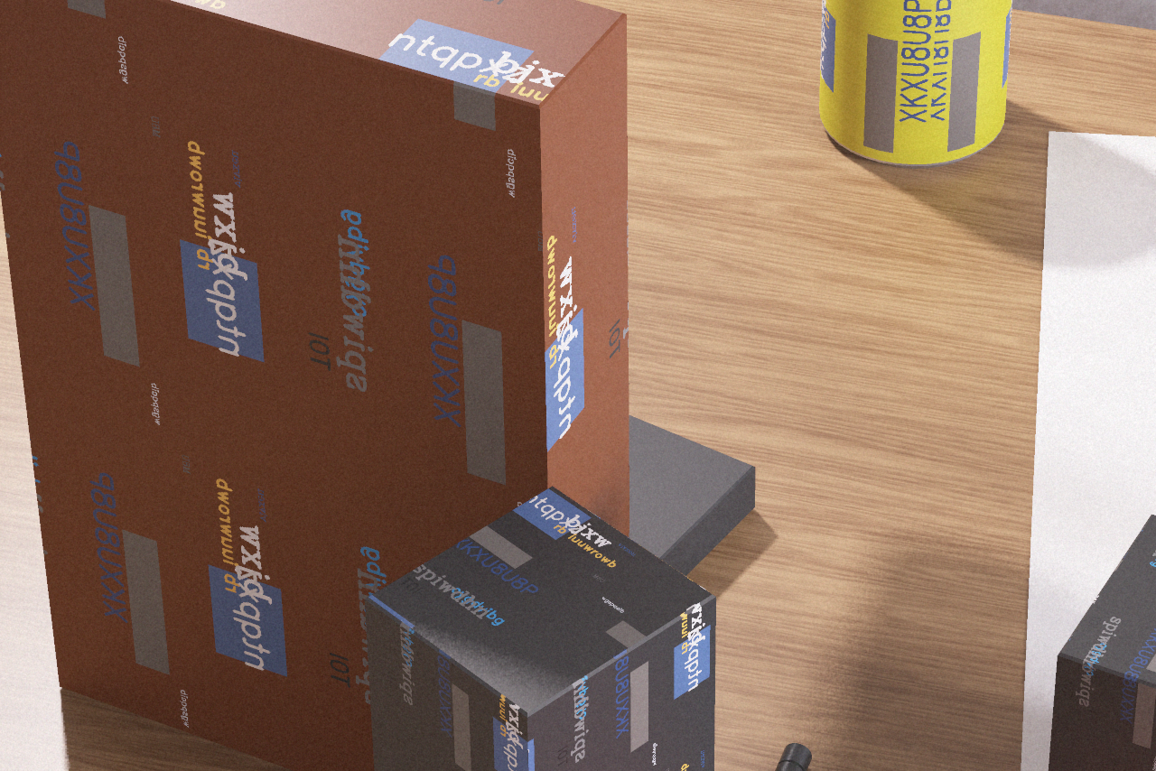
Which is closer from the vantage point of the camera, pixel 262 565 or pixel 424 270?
pixel 424 270

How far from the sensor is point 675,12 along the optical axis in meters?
1.741

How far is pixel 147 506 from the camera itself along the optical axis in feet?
4.403

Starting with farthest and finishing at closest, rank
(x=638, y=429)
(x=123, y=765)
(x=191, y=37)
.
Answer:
(x=638, y=429)
(x=123, y=765)
(x=191, y=37)

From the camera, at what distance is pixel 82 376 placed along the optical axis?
4.335 ft

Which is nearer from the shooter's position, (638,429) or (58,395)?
(58,395)

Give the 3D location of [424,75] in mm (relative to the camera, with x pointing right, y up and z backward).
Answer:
(-43, 87, -1179)

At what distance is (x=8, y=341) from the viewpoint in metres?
1.570

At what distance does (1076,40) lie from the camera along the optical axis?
172.1 cm

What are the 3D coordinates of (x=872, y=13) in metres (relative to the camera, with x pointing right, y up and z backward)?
(0.113, 0.143, -1.607)

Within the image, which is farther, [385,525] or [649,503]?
[649,503]

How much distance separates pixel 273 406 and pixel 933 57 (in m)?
0.421

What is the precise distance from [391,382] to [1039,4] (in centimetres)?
78.0

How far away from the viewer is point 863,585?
4.773 feet

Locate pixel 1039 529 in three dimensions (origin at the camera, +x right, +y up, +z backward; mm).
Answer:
(163, -51, -1477)

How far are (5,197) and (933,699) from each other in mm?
358

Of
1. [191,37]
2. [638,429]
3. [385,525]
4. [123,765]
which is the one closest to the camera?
[191,37]

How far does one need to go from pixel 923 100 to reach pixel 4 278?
1.185ft

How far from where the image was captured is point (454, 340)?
1233mm

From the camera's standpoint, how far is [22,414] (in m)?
1.535

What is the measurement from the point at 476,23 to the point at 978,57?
1.517 feet

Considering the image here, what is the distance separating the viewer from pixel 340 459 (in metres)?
1.286

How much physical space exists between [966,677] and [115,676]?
0.941 ft
